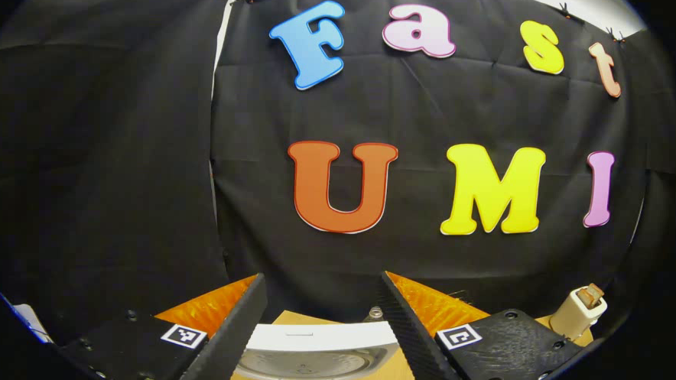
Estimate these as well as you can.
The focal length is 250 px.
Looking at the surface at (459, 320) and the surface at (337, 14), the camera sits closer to the surface at (459, 320).
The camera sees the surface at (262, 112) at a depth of 68.0 cm.
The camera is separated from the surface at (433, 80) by 56.3 cm.
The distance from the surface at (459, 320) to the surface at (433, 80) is 65.7 cm.
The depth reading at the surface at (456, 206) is 60.8 cm.
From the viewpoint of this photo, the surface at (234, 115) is 68.3 cm away.
